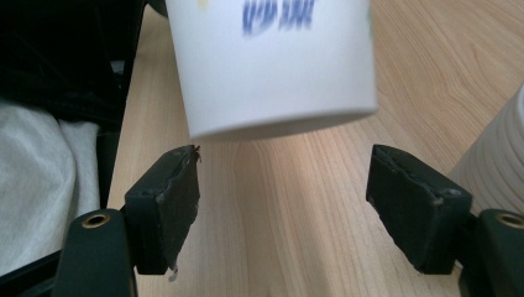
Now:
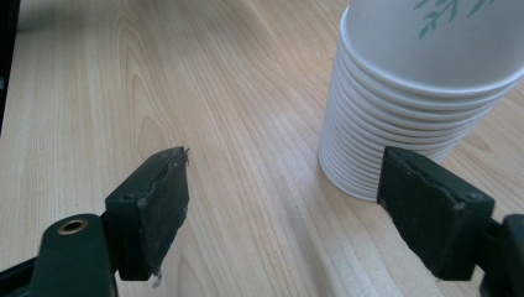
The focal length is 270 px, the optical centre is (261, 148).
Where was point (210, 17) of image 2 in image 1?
hidden
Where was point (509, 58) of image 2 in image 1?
out of view
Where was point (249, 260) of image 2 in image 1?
out of view
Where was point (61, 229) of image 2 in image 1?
on the gripper
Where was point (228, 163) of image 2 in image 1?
[322, 202]
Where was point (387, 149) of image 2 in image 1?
on the gripper
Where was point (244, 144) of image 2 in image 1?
[341, 183]
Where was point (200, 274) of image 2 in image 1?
out of view
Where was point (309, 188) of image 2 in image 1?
hidden
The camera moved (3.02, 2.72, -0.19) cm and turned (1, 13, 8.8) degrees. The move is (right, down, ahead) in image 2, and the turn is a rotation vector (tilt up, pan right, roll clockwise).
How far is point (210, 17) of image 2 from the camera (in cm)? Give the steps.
Match in image 1: hidden, so can't triangulate
Depth by eye ≈ 30.7 cm
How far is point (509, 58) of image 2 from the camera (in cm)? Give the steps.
Match in image 1: out of view, so can't triangulate
Depth by eye ≈ 8.6 cm
